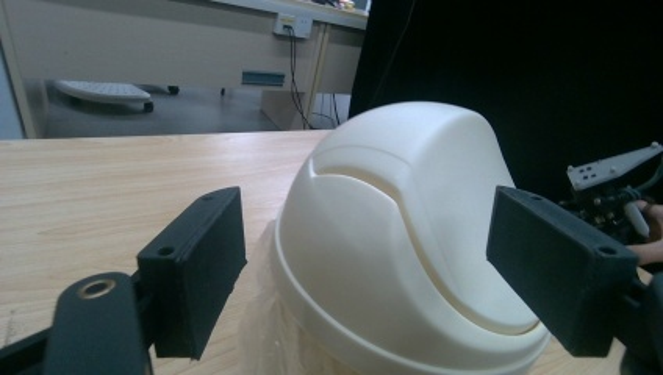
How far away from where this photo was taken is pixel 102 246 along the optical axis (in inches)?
11.29

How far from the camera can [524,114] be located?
101.8 centimetres

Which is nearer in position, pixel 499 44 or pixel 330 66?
pixel 499 44

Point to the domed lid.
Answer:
[407, 227]

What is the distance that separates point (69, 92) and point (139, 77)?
1.749ft

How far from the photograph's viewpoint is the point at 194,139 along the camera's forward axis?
1.565 ft

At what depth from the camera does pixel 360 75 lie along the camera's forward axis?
1578 mm

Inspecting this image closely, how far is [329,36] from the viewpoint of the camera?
61.49 inches

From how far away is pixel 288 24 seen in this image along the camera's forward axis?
1.447 metres

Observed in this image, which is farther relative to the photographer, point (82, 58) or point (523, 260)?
point (82, 58)

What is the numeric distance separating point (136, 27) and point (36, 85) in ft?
1.644

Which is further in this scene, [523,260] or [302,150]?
[302,150]

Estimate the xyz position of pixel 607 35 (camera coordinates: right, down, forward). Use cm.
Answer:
(67.7, -37.1, 82.0)

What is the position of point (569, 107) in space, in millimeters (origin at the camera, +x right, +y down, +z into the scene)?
(647, -215, 905)

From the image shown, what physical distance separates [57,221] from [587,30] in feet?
3.746

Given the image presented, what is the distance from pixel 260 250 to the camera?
0.325 metres

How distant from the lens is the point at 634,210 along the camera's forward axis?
34.0 cm

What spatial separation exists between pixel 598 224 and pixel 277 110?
1.731 metres
